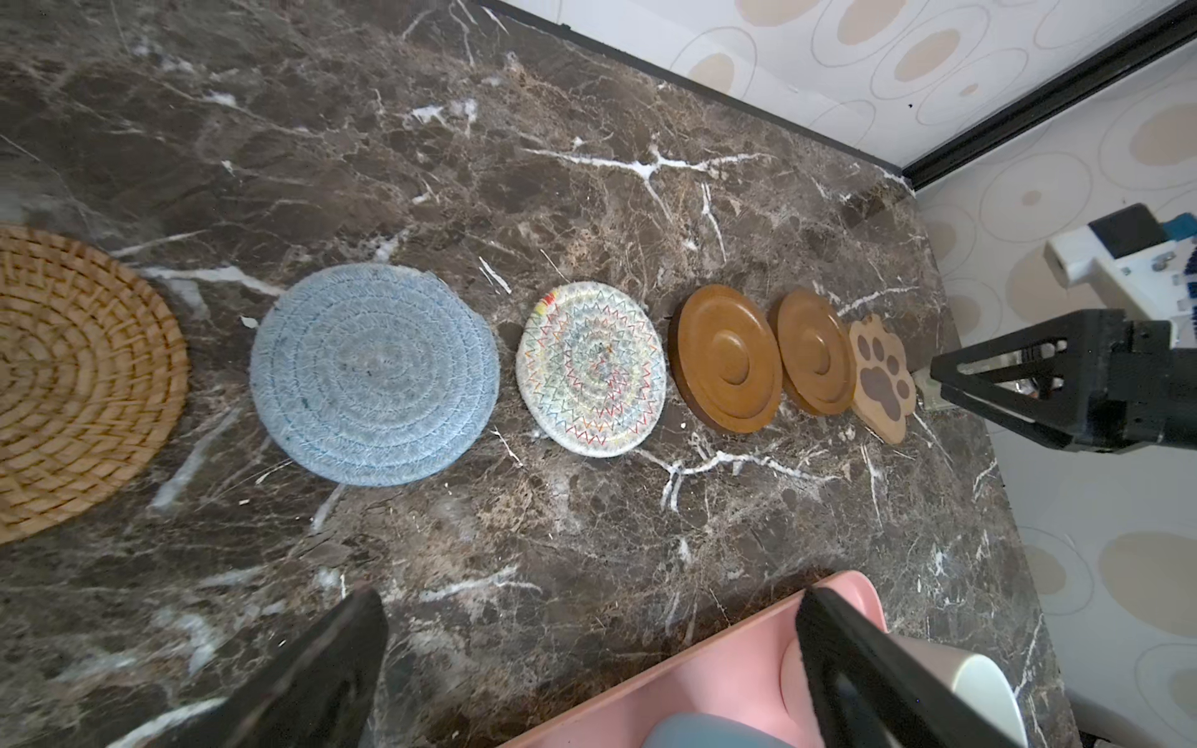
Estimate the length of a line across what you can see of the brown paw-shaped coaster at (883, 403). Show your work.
Actual size: about 12.6 cm
Opposite edges: (880, 319), (885, 441)
Apparent size = sqrt((885 - 880)^2 + (441 - 319)^2) = 122 px
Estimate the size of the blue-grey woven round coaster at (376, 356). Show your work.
Actual size: about 10.2 cm
Opposite edges: (374, 263), (374, 485)
Apparent size = 485 - 263 = 222 px
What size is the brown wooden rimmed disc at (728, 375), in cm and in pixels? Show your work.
Actual size: about 10.6 cm
Opposite edges: (705, 286), (744, 432)
Apparent size = sqrt((744 - 705)^2 + (432 - 286)^2) = 151 px
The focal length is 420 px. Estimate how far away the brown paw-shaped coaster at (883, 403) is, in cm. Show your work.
Distance from the camera = focal length * actual size / apparent size = 420 * 12.6 / 122 = 43.4 cm
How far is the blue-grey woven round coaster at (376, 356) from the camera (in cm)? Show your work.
Distance from the camera = focal length * actual size / apparent size = 420 * 10.2 / 222 = 19.3 cm
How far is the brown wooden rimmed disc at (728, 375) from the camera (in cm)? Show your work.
Distance from the camera = focal length * actual size / apparent size = 420 * 10.6 / 151 = 29.5 cm
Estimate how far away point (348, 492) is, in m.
0.191
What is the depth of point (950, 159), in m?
0.597
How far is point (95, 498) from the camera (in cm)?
15.0
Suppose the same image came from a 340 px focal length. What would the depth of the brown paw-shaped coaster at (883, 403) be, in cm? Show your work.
Distance from the camera = focal length * actual size / apparent size = 340 * 12.6 / 122 = 35.1 cm
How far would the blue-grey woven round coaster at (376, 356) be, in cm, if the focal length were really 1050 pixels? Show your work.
Distance from the camera = focal length * actual size / apparent size = 1050 * 10.2 / 222 = 48.2 cm
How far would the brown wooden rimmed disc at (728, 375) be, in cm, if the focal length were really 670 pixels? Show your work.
Distance from the camera = focal length * actual size / apparent size = 670 * 10.6 / 151 = 47.0 cm
